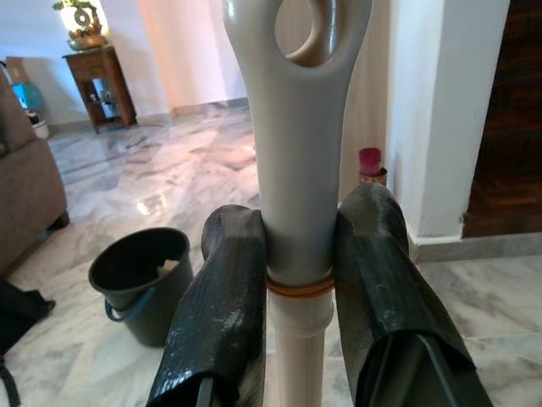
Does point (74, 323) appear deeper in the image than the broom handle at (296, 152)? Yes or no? Yes
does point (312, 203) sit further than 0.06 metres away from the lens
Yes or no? Yes
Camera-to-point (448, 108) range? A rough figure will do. 0.90 metres
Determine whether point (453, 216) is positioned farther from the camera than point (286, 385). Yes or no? Yes
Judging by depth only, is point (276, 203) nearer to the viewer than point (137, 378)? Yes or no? Yes
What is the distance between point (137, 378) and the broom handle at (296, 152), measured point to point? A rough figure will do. 1.06 metres
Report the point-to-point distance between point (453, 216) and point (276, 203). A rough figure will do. 1.14 metres
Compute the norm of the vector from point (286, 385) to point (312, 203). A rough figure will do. 0.09 metres
